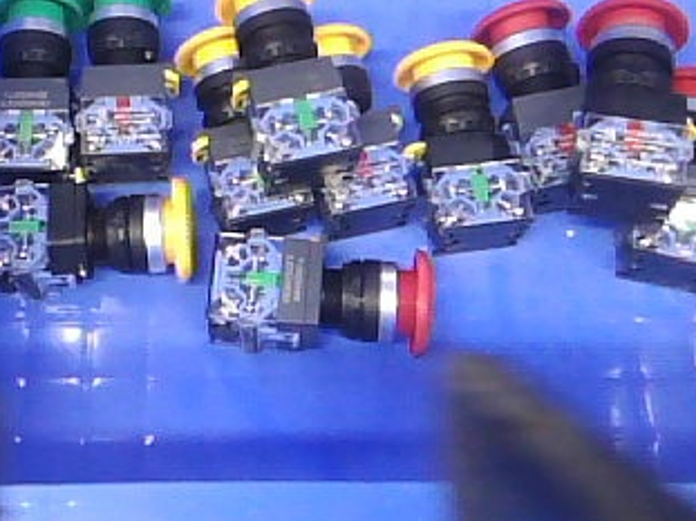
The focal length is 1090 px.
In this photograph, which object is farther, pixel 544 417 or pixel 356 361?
pixel 356 361

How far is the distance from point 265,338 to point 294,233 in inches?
1.79

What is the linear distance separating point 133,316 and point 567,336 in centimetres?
15.7

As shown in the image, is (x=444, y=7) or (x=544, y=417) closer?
(x=544, y=417)

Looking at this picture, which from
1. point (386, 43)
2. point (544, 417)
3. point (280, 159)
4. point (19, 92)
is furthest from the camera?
point (386, 43)

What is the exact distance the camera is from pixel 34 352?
1.271 feet

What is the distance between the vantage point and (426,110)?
1.374 feet

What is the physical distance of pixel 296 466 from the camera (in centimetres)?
38.5

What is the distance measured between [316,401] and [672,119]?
154mm

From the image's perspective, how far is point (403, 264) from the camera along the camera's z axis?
0.417m

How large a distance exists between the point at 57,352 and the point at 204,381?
54mm

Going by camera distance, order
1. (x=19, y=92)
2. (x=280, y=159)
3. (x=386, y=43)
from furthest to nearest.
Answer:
(x=386, y=43) > (x=19, y=92) > (x=280, y=159)

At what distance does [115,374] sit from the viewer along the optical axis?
38.8 centimetres

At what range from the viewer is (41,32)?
0.406 meters

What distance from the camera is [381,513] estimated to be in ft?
0.742

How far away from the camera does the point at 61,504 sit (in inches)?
8.73

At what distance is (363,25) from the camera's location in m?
0.455

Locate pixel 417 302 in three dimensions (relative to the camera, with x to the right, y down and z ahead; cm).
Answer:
(2.3, 1.4, 37.9)

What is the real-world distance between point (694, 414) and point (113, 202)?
0.704ft

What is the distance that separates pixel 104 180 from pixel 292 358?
95 mm

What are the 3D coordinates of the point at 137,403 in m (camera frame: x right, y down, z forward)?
(-0.074, 0.051, 0.386)

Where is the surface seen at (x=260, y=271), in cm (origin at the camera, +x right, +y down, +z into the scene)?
(-3.0, 0.4, 38.1)

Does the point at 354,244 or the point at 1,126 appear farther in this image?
the point at 354,244
